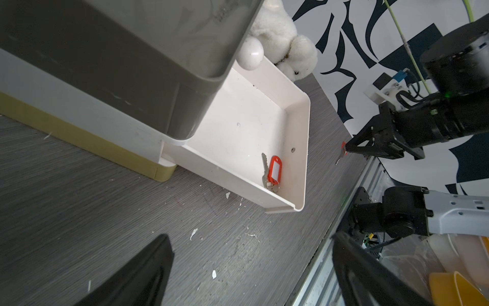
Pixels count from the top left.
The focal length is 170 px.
1. my fingertips and the open drawer at (305, 127): how far apart, in cm? Leave out the unit.
23.1
2. How far is the drawer key at (272, 172) from where the picture was taken, in cm? Leave out the unit.
27.1
3. Should the TCP slide left or right to align with the drawer key at (272, 172)?
right
